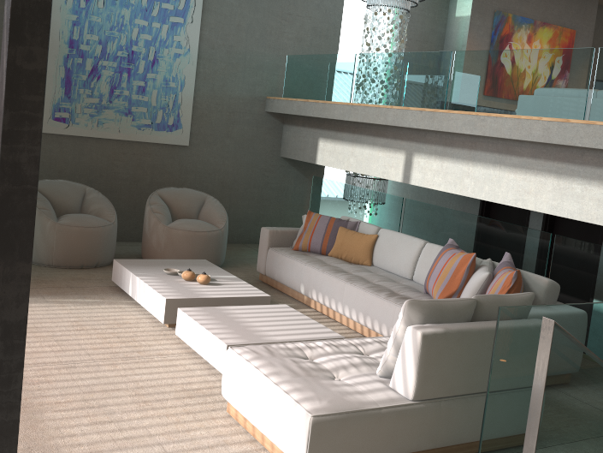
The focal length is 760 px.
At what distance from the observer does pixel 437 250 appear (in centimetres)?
666

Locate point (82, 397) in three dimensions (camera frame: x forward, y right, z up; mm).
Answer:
(4469, -1249, -978)

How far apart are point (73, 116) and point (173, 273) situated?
306 centimetres

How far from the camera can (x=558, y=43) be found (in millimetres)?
11600

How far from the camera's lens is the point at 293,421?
144 inches

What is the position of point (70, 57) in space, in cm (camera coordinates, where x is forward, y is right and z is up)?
(866, -259, 190)

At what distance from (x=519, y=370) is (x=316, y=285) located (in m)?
3.43

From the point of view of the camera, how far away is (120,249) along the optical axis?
29.1 ft

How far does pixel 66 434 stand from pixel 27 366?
105cm

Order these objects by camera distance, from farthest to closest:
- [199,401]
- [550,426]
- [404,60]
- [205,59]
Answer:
[205,59]
[404,60]
[199,401]
[550,426]

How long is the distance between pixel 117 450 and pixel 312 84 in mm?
6262

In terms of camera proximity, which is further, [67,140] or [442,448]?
[67,140]

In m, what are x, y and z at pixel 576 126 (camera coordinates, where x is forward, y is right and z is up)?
(5.48, 2.05, 0.74)

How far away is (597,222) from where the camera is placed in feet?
18.5

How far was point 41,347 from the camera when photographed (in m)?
5.26

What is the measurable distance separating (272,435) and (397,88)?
4.80 meters

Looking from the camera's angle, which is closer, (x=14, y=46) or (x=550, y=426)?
(x=14, y=46)

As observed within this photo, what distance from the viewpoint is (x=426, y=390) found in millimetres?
3863

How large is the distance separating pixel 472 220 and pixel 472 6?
4.43 metres

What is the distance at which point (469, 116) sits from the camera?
6.52 metres

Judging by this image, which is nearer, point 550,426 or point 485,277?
point 550,426

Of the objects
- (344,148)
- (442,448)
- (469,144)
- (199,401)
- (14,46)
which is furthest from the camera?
(344,148)

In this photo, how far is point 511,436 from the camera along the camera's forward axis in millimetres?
3636
